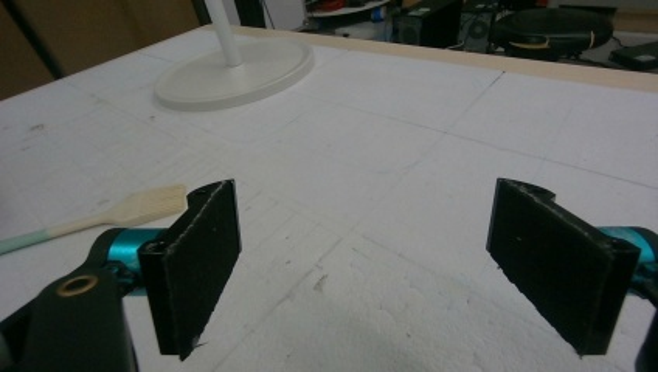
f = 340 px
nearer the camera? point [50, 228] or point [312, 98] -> Point [50, 228]
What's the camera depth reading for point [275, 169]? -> 267 millimeters
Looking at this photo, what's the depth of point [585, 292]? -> 67 millimeters
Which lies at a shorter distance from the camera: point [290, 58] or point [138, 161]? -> Point [138, 161]
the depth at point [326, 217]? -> 218 millimeters
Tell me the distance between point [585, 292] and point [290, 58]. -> 416 millimeters
